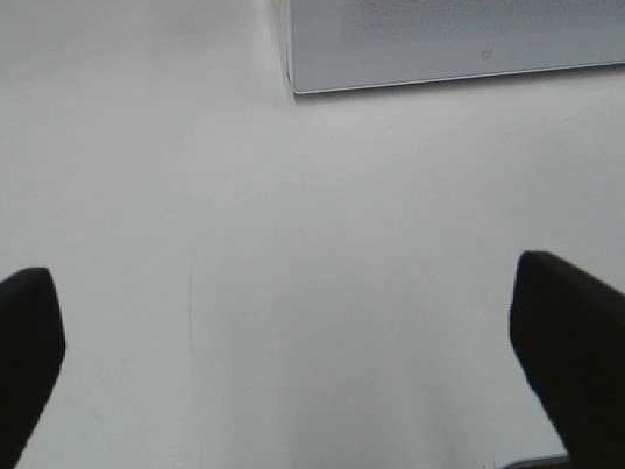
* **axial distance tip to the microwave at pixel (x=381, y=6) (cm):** 38.5
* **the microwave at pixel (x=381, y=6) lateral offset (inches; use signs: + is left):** -3.2
